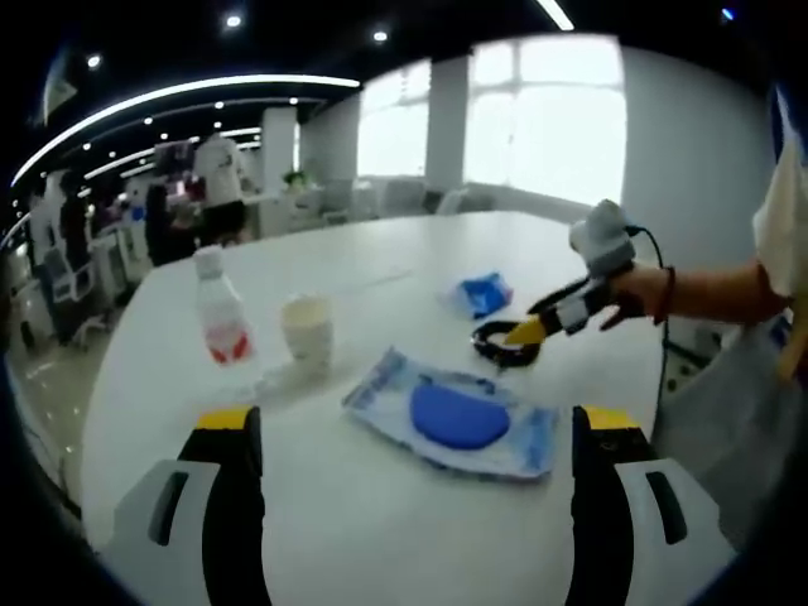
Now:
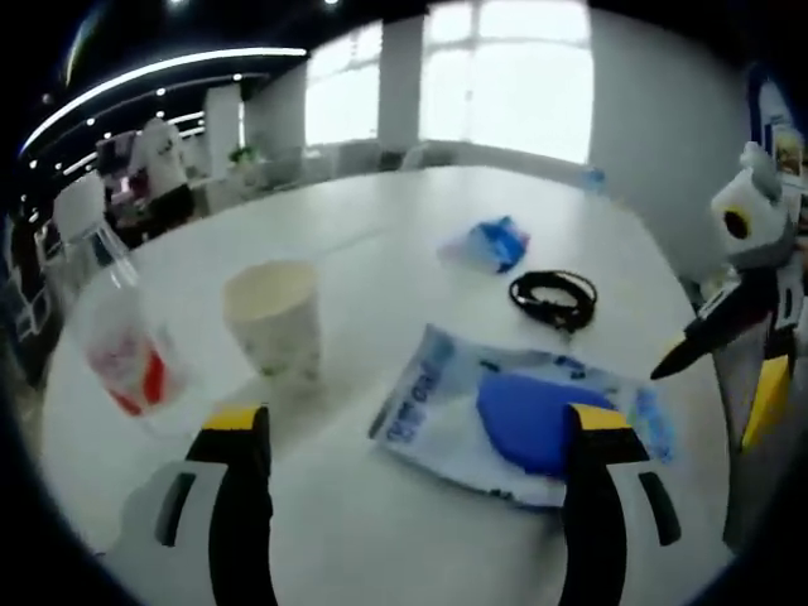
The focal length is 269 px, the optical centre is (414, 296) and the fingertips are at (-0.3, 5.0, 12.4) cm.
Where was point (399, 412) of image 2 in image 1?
[361, 394]
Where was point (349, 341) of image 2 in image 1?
[350, 351]
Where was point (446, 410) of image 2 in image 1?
[390, 399]
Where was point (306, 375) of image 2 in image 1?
[320, 363]
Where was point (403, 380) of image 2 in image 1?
[367, 377]
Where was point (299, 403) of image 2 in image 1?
[310, 379]
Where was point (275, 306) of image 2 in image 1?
[307, 322]
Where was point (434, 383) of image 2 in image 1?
[385, 382]
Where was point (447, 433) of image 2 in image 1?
[388, 412]
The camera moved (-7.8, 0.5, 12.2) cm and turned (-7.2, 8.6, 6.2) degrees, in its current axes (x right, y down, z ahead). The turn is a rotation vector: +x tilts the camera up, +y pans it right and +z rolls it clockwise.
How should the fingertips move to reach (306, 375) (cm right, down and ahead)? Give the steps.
Match in image 1: (320, 363)
Lens distortion: too large to triangulate
Estimated depth ≈ 16.1 cm
Right of the camera ≈ -7.1 cm
Down from the camera ≈ 5.2 cm
From the fingertips = (right, down, depth) − fingertips = (-7.1, 5.2, 16.1) − (-0.3, 5.0, 12.4) = (-6.8, 0.2, 3.7) cm
If I closed now, would that point be between the fingertips? no
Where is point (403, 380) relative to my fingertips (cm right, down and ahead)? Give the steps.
Match in image 1: (367, 377)
Lens distortion: small
Without the rotation = (367, 377) rotated by (7.2, -8.6, -6.2) degrees = (334, 350)
Disparity in x = 334 − 403 = -69 px
Pixels from centre = 334 − 414 = -80 px
Depth = (focal length × move right − pixels from centre × move ahead) / disparity = (269 × (-7.8) − (-80) × 12.2) / (-69) = (-2098.2 − (-976)) / (-69) = -1122.2 / (-69) = 16.3 cm
Right of the camera ≈ -0.7 cm
Down from the camera ≈ 5.3 cm
From the fingertips = (right, down, depth) − fingertips = (-0.7, 5.3, 16.3) − (-0.3, 5.0, 12.4) = (-0.4, 0.3, 3.9) cm
If I closed now, would that point be between the fingertips? no
